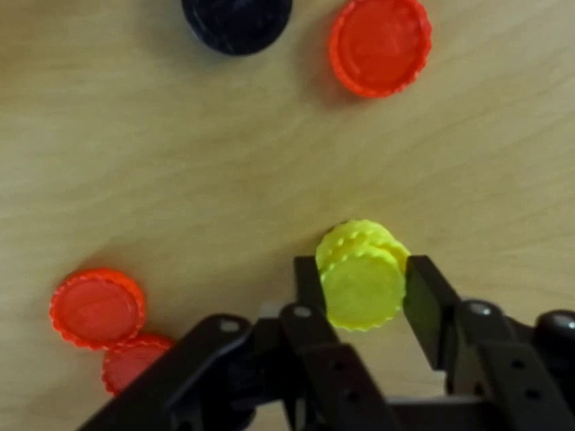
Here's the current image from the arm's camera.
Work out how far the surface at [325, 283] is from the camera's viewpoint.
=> 165 millimeters
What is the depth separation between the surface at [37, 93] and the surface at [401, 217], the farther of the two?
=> 39 millimeters
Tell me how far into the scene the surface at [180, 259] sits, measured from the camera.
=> 176 millimeters
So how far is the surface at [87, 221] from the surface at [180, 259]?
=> 34 millimeters
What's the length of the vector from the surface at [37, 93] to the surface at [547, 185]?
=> 179 millimeters
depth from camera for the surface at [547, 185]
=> 190 millimeters
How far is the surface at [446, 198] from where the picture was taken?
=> 184 millimeters
